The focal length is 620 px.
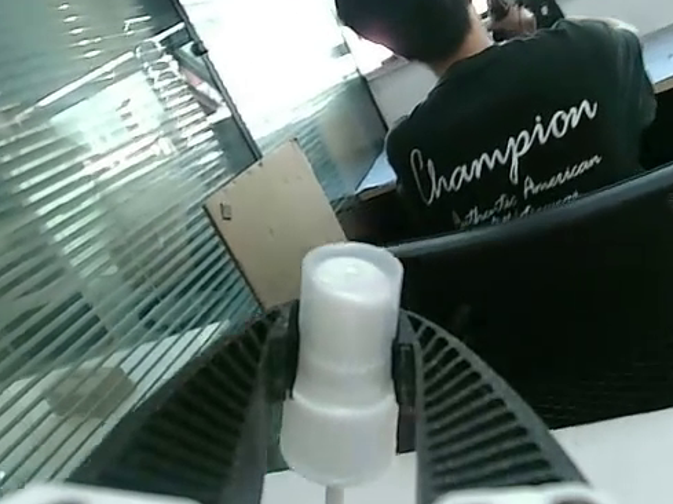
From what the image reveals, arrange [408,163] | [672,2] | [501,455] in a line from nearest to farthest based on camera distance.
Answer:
[501,455], [408,163], [672,2]

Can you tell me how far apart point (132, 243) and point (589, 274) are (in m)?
0.739

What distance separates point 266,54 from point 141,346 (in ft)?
2.965

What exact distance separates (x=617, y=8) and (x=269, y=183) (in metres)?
1.407

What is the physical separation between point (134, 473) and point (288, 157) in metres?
1.348

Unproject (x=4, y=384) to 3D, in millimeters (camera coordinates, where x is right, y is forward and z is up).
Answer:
(-430, 834, -172)

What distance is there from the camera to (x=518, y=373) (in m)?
0.817

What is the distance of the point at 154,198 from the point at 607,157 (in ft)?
2.538

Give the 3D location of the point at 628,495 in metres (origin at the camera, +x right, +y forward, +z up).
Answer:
(0.228, 0.497, -0.190)

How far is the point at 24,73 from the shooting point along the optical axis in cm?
97.3

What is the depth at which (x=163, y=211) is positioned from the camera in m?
1.167

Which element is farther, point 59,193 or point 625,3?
point 625,3

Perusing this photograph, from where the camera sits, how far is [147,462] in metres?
0.089

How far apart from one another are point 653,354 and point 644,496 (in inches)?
12.34

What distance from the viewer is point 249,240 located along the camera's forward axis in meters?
1.204

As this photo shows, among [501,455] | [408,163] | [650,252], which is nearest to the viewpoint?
[501,455]

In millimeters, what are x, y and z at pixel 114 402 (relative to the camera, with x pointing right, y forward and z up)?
(-335, 969, -227)

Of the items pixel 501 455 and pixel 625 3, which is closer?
pixel 501 455

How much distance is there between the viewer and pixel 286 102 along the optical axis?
5.392ft

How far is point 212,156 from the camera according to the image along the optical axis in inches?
52.23

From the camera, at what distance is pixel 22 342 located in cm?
86.8

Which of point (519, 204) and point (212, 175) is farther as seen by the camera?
point (212, 175)

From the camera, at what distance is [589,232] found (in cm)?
69.8
